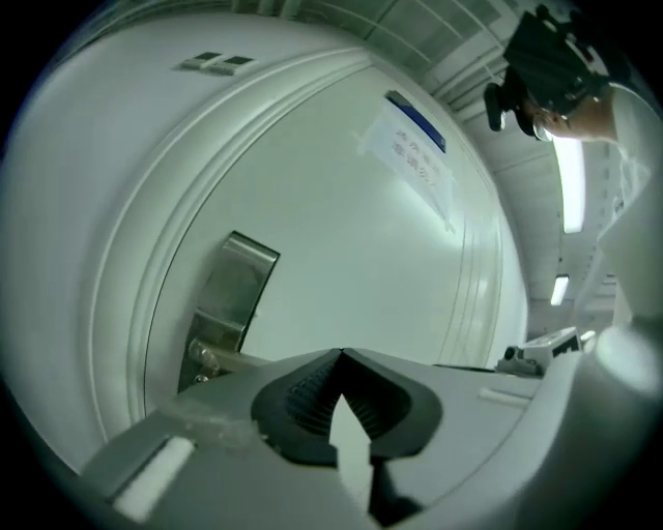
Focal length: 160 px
the lock plate at pixel 241,288 → point 470,265 length (centimeters) = 61.2
point 278,205 → point 236,256 length (centimeters) = 9.1
point 356,236 → point 436,242 length (centimeters) = 23.1
point 426,260 → point 208,271 length (centimeters) = 39.5
the lock plate at pixel 241,288 z-depth (centimeters) = 18.0
point 470,265 distance to camera (centimeters) = 41.6
farther from camera (point 208,271 vs point 278,205) = point 278,205
camera-to-point 436,242 distance (centimeters) = 34.2
